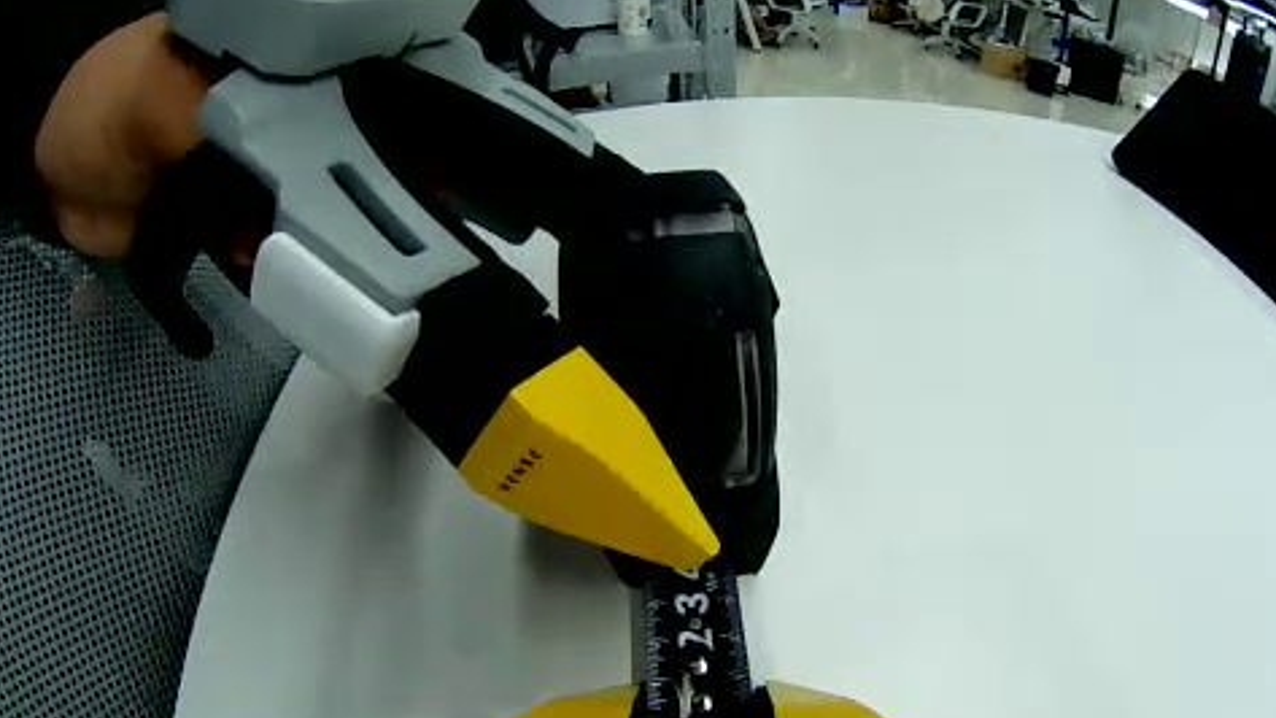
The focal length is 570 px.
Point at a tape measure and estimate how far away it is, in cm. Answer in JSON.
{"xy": [694, 668], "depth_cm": 11.5}
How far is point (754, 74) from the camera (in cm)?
304.0
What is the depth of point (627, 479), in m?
0.10
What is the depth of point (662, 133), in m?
0.37
